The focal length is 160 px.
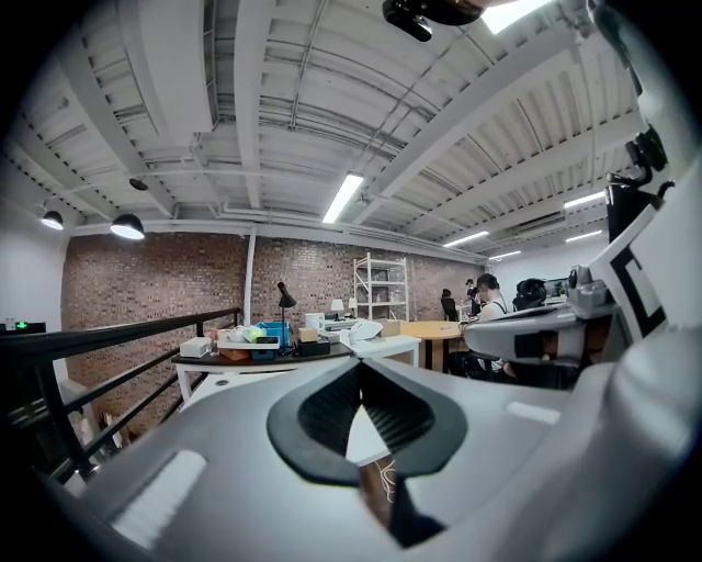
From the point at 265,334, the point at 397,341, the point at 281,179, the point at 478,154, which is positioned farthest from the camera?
the point at 281,179

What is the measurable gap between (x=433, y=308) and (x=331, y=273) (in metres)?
3.095

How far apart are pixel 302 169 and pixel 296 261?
5.519 ft

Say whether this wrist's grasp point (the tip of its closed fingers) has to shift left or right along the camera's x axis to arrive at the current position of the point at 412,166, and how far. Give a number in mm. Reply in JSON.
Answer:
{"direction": "right", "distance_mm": 683}

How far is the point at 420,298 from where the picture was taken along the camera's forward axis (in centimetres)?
427.2

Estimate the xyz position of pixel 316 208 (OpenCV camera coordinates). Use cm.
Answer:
(-76.3, -138.6, 314.4)

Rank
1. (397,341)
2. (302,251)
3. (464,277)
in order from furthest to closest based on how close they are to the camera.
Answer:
(464,277)
(302,251)
(397,341)

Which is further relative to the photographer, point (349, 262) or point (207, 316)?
point (349, 262)

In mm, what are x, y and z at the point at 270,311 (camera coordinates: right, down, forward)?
(-1543, 635, 2815)

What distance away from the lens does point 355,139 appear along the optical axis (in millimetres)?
1640

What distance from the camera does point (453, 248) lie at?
181.57 inches

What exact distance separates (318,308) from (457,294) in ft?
14.879

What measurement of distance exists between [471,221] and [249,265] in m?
5.068

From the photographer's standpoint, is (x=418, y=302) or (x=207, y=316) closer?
(x=207, y=316)

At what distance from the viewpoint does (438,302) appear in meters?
4.543

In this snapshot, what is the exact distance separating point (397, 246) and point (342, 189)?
2709 millimetres

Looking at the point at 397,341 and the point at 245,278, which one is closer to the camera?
the point at 397,341

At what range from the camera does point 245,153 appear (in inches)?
53.76

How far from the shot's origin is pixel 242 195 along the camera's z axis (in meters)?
2.445

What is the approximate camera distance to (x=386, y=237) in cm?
383.2

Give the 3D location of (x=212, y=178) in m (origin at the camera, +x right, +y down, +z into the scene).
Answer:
(-2.164, -1.501, 1.833)

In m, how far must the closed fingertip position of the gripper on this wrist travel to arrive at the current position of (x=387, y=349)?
1.138

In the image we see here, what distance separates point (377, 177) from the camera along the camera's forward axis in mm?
2280

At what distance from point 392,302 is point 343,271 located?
119.4 centimetres

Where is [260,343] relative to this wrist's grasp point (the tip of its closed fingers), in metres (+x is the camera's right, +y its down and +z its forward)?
(-0.584, 0.354, 0.786)

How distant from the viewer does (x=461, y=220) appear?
3.559 m

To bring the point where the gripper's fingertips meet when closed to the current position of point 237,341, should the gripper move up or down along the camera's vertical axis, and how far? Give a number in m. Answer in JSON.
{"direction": "down", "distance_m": 0.353}
